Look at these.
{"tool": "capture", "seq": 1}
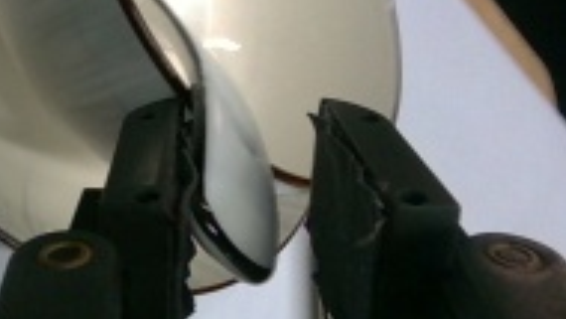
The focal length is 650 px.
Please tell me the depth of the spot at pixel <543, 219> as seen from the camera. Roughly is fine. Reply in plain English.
The camera is 55 cm from the spot at pixel <543, 219>.
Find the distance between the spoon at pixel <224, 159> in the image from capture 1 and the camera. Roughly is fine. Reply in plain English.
Approximately 8 cm.
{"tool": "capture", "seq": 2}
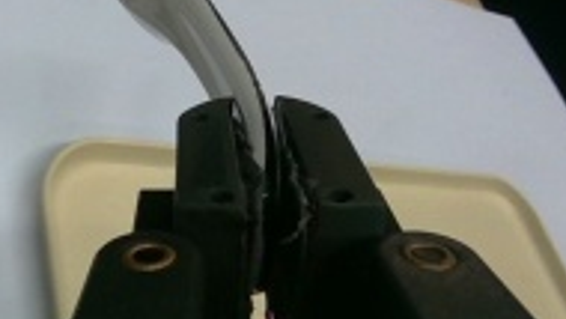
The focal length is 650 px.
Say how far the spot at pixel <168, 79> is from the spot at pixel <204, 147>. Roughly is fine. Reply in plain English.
27 cm
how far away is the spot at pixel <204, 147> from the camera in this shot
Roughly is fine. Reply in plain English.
Maybe 9 cm.
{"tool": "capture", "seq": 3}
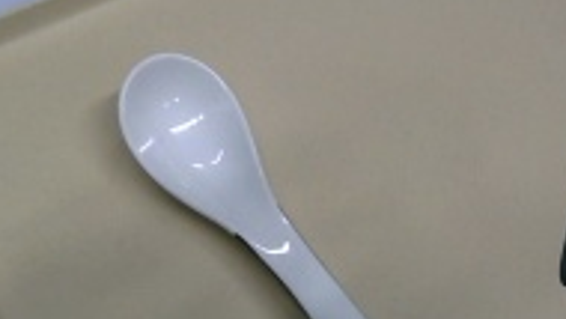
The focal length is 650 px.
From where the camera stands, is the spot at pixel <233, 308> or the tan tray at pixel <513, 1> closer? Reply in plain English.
The spot at pixel <233, 308> is closer to the camera.
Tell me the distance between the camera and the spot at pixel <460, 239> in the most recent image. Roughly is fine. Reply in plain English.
I'd estimate 24 cm.
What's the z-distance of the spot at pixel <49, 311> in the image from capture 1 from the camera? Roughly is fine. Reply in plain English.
Depth: 6 cm.
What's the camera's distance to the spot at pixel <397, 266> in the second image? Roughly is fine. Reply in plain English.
Roughly 7 cm.
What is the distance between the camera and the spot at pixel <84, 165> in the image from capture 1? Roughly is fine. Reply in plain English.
Its depth is about 15 cm.
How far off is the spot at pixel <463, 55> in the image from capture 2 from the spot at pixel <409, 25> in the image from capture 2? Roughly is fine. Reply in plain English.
About 7 cm, straight-line.
